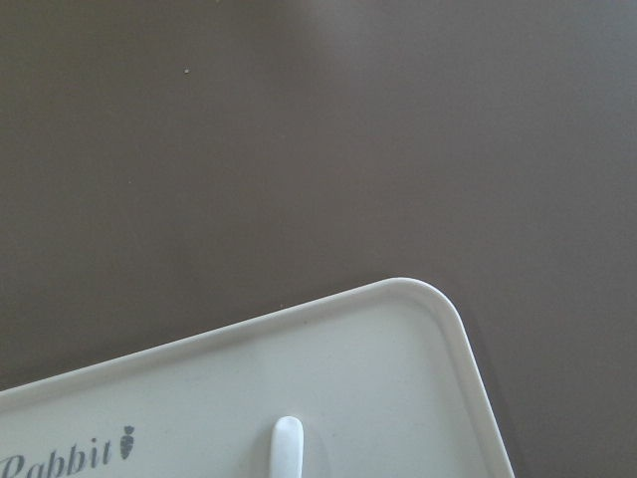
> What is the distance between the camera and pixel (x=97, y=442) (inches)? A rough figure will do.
10
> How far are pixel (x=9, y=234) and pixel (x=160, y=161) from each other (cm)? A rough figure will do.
10
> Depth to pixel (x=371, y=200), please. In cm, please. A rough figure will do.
28
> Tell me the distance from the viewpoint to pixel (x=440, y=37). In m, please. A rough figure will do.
0.31
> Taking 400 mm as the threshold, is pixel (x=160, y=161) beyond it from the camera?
Nope
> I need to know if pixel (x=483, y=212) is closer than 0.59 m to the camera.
Yep
